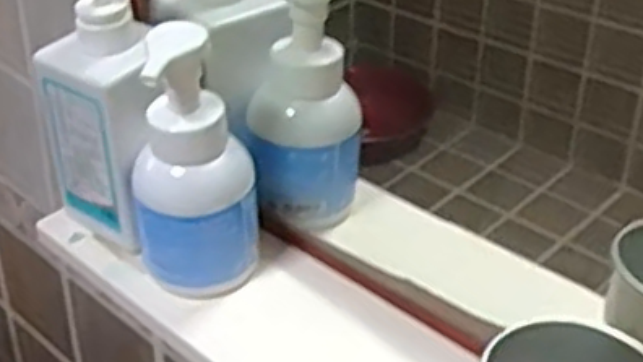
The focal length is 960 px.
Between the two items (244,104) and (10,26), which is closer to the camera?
(244,104)

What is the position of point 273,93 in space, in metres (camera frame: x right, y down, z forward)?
(-0.031, -0.057, 0.619)

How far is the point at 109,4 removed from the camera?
57.1 centimetres

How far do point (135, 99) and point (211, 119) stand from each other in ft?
0.15

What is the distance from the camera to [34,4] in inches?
31.90

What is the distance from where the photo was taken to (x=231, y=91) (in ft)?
2.03

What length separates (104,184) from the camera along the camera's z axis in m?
0.59

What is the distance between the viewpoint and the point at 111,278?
610mm

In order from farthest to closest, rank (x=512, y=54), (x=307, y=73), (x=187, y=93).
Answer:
(x=512, y=54), (x=307, y=73), (x=187, y=93)

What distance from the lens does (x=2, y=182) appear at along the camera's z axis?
997 mm

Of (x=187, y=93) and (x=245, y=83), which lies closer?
(x=187, y=93)

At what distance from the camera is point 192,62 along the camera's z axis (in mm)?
526

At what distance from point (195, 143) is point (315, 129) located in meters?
0.10

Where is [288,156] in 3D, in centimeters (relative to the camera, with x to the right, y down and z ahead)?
(-2.1, -1.6, 61.1)

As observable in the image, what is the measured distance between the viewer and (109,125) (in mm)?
561

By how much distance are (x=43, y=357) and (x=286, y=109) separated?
26.94 inches

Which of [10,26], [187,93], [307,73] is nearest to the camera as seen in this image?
[187,93]

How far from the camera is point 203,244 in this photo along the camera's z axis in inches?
22.19

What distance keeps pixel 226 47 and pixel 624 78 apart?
2.27m

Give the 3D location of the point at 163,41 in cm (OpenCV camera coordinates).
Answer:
(-8.6, -7.6, 51.4)

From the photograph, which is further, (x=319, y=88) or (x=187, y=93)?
(x=319, y=88)

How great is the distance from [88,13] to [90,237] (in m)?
0.16

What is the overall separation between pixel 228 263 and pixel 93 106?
4.91 inches
